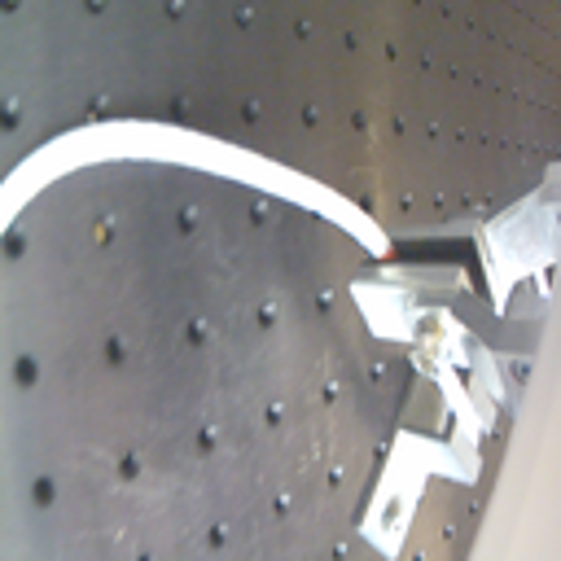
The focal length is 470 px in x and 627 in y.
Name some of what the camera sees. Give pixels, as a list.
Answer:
- cable (177, 151)

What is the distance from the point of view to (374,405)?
0.585 ft

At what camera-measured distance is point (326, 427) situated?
0.164 meters

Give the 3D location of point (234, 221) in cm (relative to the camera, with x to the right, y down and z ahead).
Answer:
(-1.3, -1.4, 14.2)

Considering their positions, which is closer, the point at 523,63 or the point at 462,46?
the point at 462,46

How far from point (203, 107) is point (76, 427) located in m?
0.078

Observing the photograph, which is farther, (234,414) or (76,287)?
(234,414)

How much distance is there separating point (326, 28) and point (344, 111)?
0.025 meters

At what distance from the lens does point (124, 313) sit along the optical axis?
12.2 centimetres

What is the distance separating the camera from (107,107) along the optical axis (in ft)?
0.389

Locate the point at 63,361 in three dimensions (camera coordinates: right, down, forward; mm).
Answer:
(-55, 15, 112)

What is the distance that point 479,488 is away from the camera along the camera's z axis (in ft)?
0.754

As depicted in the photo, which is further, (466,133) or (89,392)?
(466,133)

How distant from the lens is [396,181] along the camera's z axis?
18.7 cm

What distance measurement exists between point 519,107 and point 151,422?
0.258 meters

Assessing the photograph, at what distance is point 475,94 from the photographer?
0.229 metres

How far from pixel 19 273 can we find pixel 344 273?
10.9 cm

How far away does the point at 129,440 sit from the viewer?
0.122 metres
